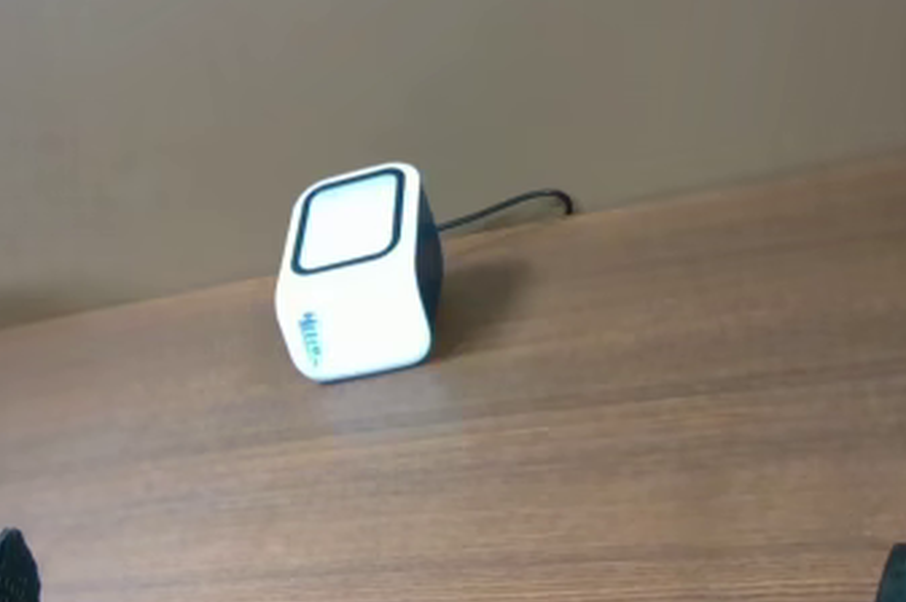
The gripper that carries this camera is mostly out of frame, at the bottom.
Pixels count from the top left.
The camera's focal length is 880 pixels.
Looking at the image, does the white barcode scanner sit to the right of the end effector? No.
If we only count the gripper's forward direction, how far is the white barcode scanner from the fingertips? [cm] 39.3 centimeters.
